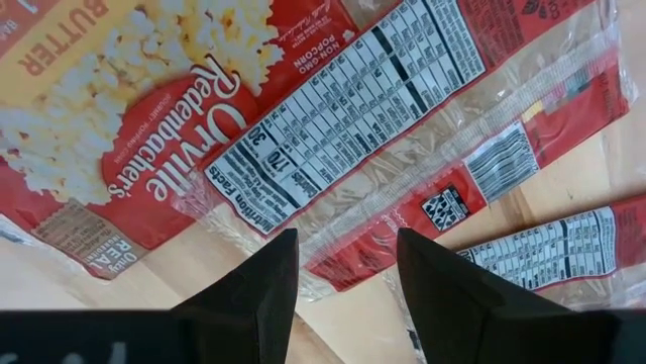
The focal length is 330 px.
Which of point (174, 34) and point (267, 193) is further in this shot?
point (267, 193)

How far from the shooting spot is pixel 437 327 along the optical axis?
0.258 ft

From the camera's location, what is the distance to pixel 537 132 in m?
0.143

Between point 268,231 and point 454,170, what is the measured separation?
3.35 inches

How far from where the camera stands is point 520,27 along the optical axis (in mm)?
117

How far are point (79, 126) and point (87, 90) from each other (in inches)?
0.56

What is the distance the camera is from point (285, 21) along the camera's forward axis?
11.1cm

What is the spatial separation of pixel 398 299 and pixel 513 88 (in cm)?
13.0

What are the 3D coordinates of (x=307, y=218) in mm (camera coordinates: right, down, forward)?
(-6, 16, 143)

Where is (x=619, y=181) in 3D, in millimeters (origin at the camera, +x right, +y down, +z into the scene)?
(160, -1, 175)

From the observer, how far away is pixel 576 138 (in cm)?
14.9

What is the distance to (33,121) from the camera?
0.376 ft

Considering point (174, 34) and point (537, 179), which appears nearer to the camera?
point (174, 34)

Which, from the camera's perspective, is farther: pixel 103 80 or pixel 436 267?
pixel 103 80

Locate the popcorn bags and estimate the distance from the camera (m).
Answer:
(333, 131), 0.125 m

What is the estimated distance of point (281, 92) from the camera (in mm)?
122

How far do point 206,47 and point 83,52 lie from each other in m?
0.040

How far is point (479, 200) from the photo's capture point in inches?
6.09
